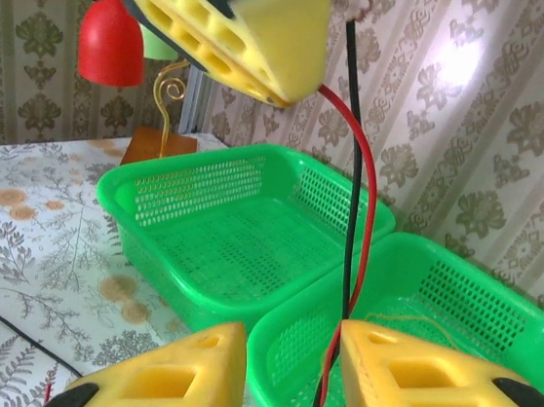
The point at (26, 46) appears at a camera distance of 629 millimetres.
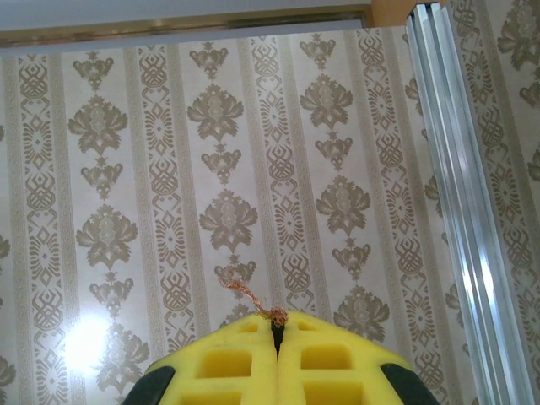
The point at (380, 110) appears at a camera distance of 422 millimetres.
